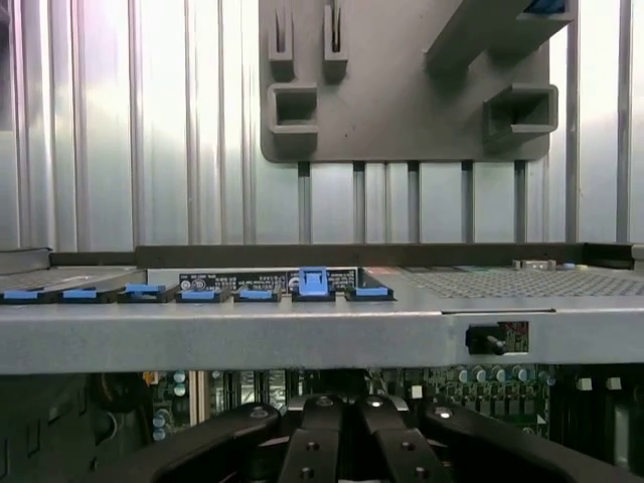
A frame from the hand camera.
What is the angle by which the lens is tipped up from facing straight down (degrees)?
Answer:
3
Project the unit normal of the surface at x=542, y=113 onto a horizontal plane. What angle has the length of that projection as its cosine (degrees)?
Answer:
10
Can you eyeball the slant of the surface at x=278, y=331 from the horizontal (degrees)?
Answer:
2
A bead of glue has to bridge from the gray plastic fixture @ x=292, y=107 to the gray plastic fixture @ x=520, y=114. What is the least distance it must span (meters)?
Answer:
0.117
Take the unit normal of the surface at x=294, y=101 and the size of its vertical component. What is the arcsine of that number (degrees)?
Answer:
14
